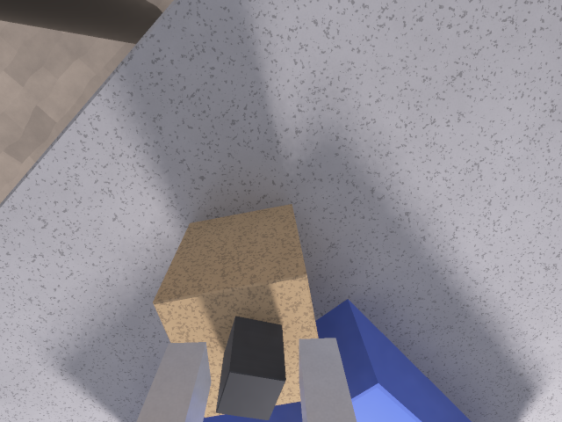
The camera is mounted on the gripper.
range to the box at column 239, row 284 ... 5 inches
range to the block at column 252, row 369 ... 5 inches
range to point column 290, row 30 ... 7 inches
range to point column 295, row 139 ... 7 inches
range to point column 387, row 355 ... 9 inches
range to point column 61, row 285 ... 9 inches
